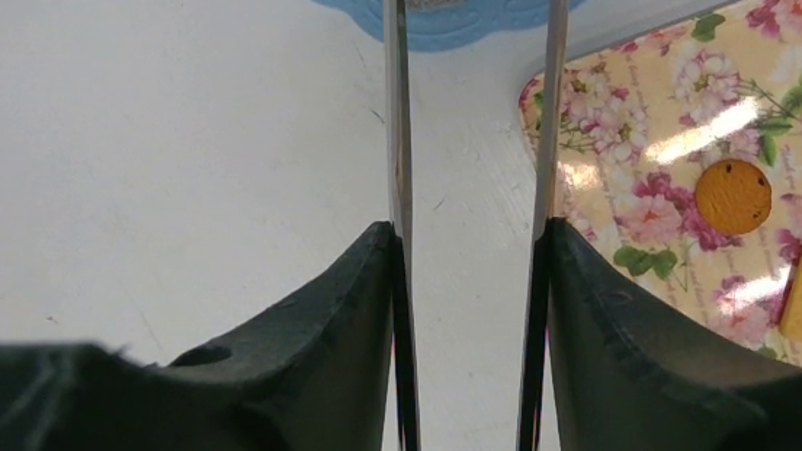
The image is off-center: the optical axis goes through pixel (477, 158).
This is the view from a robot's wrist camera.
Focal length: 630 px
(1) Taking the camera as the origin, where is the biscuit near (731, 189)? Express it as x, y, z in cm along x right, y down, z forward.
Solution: [14.5, 1.8, 35.6]
